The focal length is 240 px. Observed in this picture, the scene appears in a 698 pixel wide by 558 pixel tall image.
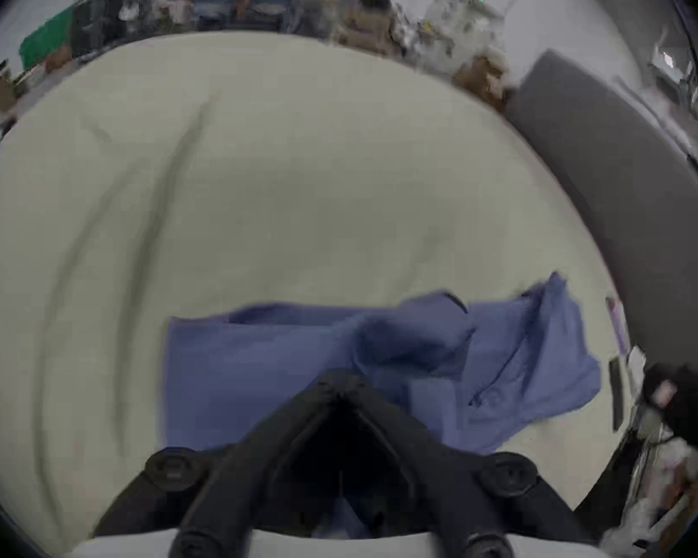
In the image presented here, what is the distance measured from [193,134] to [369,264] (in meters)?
0.258

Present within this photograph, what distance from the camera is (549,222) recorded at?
1.291 feet

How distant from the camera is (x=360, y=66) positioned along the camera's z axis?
503 mm

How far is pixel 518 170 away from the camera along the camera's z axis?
1.532 ft

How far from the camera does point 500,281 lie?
0.249 meters

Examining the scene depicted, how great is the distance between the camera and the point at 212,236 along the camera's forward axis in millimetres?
172

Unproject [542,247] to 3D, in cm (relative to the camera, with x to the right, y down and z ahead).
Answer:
(33.1, -4.9, 32.8)

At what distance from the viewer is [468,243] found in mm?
260

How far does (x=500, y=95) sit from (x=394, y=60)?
2497 mm

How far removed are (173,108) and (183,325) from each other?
1.054 feet

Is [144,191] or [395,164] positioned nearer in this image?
[144,191]

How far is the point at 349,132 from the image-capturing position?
11.64 inches

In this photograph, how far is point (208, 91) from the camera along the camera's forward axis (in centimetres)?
26.5

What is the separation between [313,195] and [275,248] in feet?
0.234

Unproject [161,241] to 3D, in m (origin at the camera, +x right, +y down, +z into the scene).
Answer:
(-0.150, -0.028, 0.155)

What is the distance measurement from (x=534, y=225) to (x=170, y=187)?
1.778 ft

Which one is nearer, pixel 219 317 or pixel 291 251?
pixel 219 317

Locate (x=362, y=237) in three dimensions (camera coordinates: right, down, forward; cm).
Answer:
(1.2, -3.7, 21.5)

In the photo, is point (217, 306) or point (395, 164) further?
point (395, 164)

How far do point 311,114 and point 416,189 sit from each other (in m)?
0.186

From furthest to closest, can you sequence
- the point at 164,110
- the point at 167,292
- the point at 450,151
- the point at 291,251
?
the point at 450,151, the point at 164,110, the point at 291,251, the point at 167,292

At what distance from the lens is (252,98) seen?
0.919 ft

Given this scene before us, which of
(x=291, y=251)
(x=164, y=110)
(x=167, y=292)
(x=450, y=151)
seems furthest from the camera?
(x=450, y=151)
